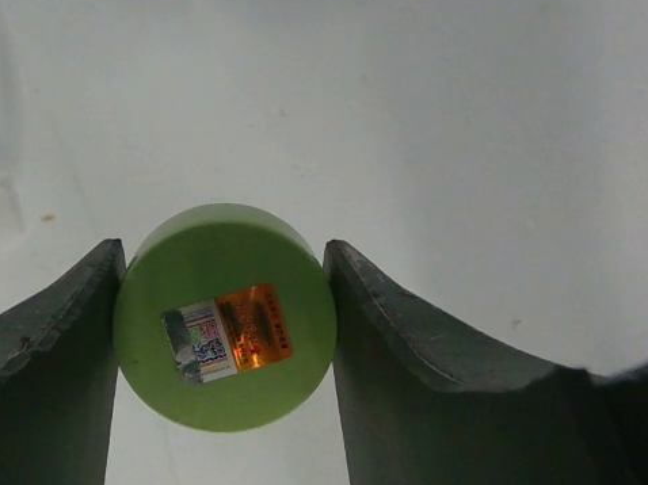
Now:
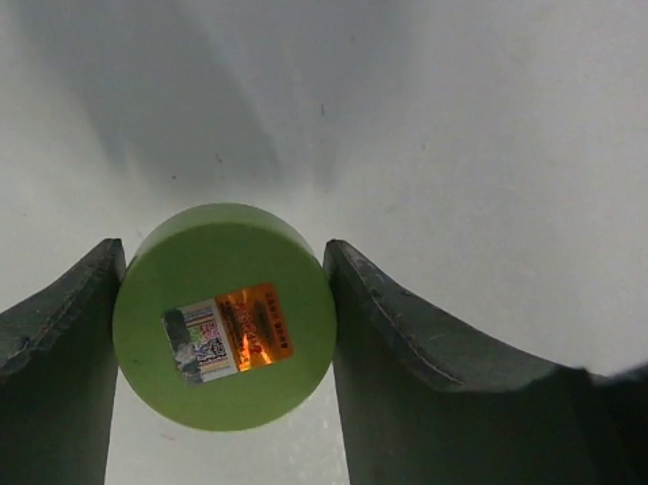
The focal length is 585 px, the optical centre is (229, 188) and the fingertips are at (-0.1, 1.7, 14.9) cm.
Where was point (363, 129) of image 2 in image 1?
[399, 97]
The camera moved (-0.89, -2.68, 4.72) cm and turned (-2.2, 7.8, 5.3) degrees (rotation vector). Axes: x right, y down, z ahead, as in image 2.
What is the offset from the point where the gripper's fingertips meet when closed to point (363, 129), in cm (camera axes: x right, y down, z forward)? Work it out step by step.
In image 1: (399, 97)
Lens distortion: small
With the camera's turn undone = (399, 97) rotated by (2.2, -7.8, -5.3) degrees = (307, 65)
Disparity in y = 65 - 129 = -64 px
Pixels from centre = 65 - 188 = -123 px
Depth = (focal length * move down - pixels from centre * move ahead) / disparity = (585 * (-2.68) - (-123) * 4.72) / (-64) = (-1567.8 - (-580.56)) / (-64) = -987.24 / (-64) = 15.4 cm
Right of the camera = (x - centre x) * depth / focal length = (363 - 229) * 15.4 / 585 = 3.5 cm
Down from the camera = (y - centre y) * depth / focal length = (129 - 188) * 15.4 / 585 = -1.6 cm
From the fingertips = (right, down, depth) - fingertips = (3.5, -1.6, 15.4) - (-0.1, 1.7, 14.9) = (3.6, -3.3, 0.5) cm
Would closing now pinch that exact spot? no
